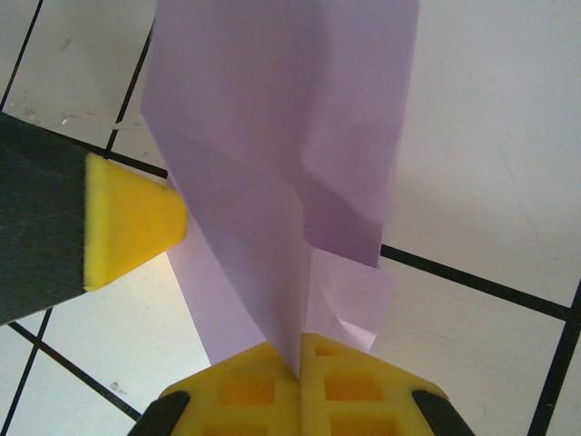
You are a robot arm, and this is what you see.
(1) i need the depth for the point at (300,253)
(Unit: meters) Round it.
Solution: Approximately 0.13 m.
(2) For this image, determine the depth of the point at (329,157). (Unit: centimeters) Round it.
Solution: 13 cm, roughly.
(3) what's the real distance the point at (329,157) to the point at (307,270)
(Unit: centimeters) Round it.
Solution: I'd say 4 cm.
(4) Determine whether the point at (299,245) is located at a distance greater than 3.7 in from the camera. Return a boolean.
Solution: true
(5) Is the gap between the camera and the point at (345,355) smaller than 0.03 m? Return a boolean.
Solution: false
